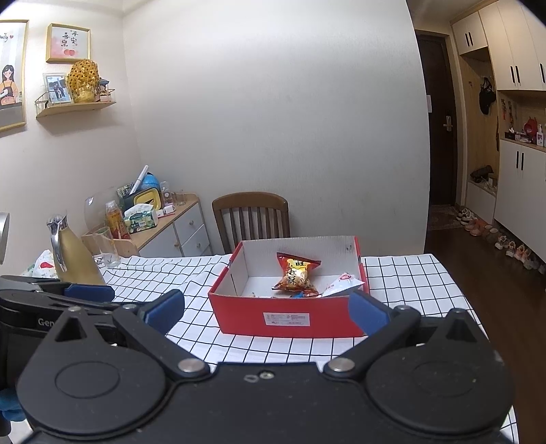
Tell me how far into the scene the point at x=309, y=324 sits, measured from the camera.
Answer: 418 millimetres
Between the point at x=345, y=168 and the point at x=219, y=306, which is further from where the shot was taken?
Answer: the point at x=345, y=168
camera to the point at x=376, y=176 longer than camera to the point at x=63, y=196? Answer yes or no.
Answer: yes
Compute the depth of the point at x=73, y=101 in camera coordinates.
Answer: 756 millimetres
